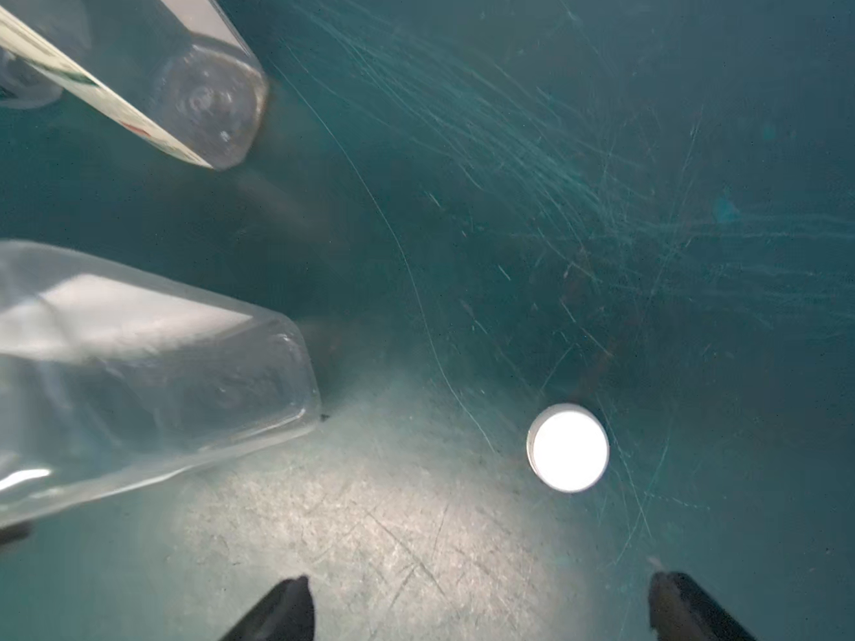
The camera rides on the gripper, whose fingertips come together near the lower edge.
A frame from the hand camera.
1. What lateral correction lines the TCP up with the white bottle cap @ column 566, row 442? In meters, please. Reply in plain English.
The horizontal offset in the image from the tool tip to the white bottle cap @ column 566, row 442 is 0.045 meters right.
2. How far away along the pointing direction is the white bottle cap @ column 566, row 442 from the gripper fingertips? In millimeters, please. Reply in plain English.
Along the tool axis, the white bottle cap @ column 566, row 442 sits beyond the tool tip by 117 millimeters.
